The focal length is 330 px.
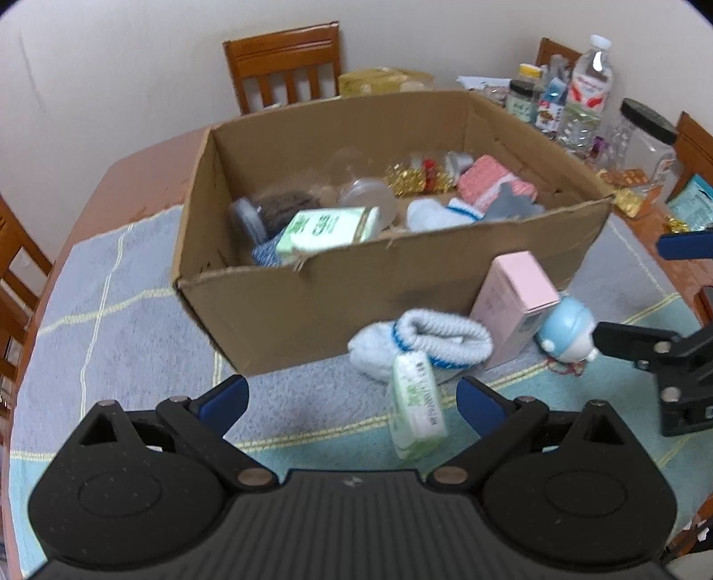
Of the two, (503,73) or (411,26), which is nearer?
(411,26)

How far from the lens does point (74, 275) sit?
317 mm

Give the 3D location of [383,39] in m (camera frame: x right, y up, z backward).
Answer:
(0.112, 0.947, -0.933)

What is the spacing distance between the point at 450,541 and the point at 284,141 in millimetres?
346

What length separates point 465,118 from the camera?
33.3 centimetres

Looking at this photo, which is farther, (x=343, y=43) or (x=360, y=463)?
(x=343, y=43)

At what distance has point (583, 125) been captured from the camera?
35.7cm

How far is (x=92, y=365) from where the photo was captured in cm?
23.6

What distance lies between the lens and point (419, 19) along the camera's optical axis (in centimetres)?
88.4

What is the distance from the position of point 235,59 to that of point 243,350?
107.8cm

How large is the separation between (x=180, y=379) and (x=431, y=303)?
0.19m

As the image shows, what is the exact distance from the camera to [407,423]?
14.7 cm

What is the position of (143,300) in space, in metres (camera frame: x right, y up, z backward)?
(-0.205, -0.001, -0.279)

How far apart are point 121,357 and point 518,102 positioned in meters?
0.69

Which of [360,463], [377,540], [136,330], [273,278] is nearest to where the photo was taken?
[377,540]

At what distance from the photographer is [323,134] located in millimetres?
315

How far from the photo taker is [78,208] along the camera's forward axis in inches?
41.13

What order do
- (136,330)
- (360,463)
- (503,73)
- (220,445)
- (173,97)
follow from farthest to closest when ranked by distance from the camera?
(503,73) → (173,97) → (136,330) → (360,463) → (220,445)

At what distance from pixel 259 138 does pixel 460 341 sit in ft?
0.88

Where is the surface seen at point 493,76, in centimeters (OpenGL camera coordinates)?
(60.9, 96.7, -110.2)

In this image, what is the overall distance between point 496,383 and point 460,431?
0.05m

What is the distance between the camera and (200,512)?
46 millimetres

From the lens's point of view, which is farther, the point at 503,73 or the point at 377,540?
the point at 503,73
